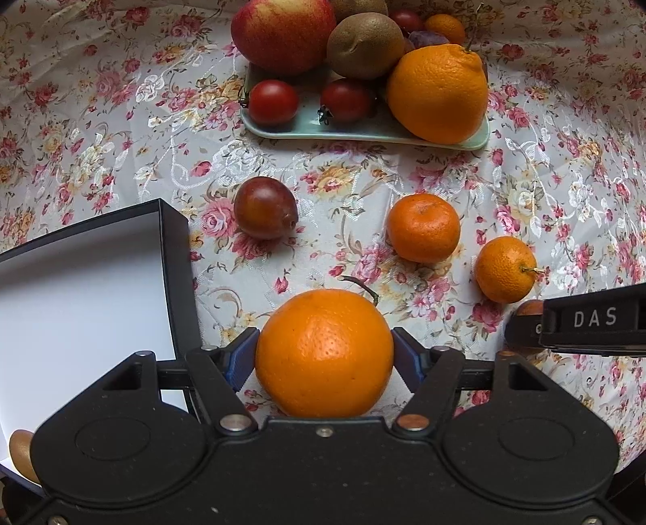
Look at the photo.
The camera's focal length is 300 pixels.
Question: Which one is closer up, the green plate at [363, 135] or the black box at [174, 282]?
Answer: The black box.

Question: Does the camera see the spot at [472, 35] from a shorter distance than the large orange at [437, 94]?
Answer: No.

Question: Does the spot at [517, 215] or the apple at [284, 34] sit farther from the camera?
Answer: The spot at [517, 215].

Question: Is the spot at [99, 371] nearer to the camera than the spot at [523, 97], or the other way round?
Answer: The spot at [99, 371].

Question: Give me the depth of the spot at [385, 9]. (Unit: metres)
Answer: 0.166m.

Question: how far away is the spot at [451, 225] from the camera in this shot
(Unit: metres)
Answer: 0.151m.

